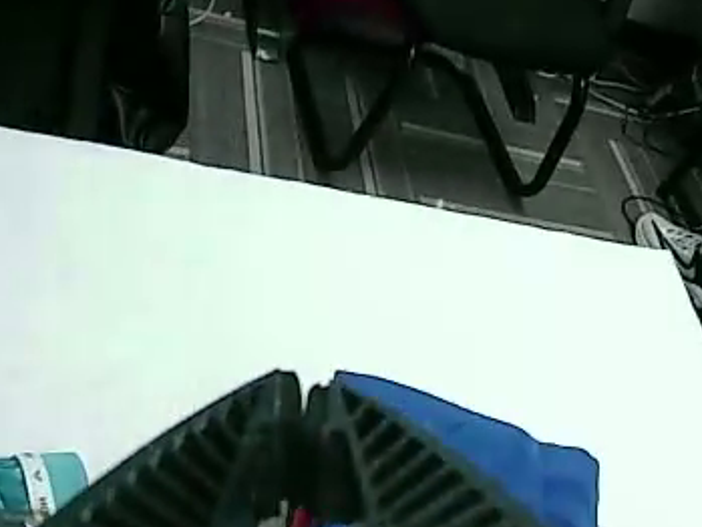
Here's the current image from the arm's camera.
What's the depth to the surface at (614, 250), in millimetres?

685

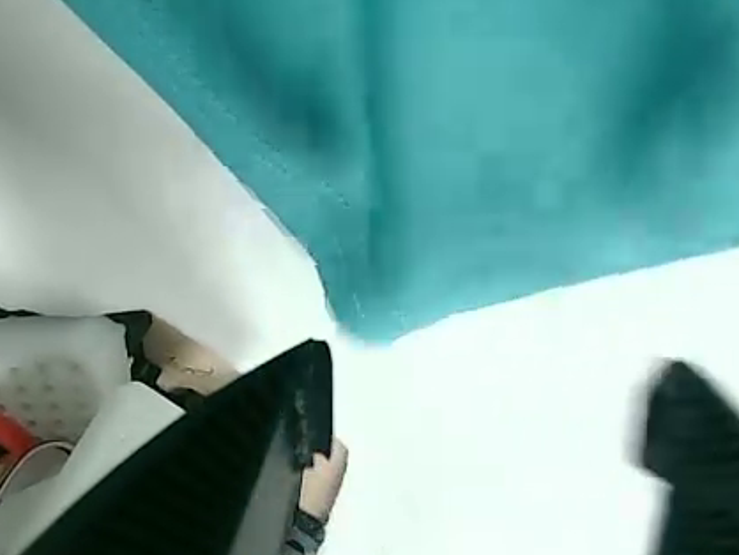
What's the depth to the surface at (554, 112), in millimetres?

134

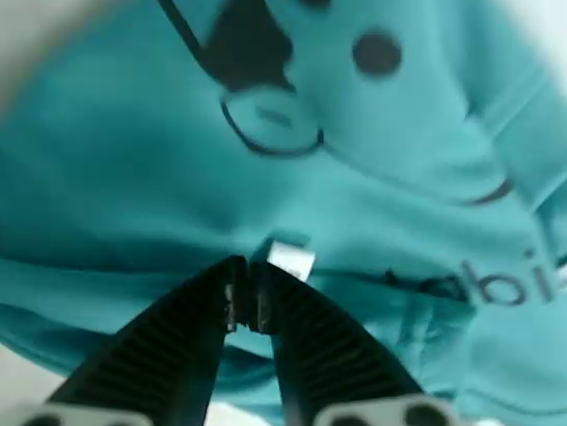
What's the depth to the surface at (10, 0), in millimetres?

124

